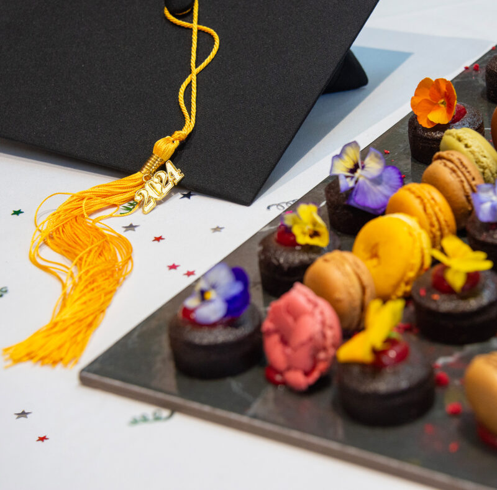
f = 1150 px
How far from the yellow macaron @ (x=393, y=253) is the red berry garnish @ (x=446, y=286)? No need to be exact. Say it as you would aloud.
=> three centimetres
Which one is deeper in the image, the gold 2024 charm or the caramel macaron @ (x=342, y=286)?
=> the gold 2024 charm
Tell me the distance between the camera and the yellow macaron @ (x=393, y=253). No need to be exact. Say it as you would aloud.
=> forty-nine centimetres
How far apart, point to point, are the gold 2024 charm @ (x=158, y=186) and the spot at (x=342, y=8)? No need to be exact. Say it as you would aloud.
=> fifteen centimetres
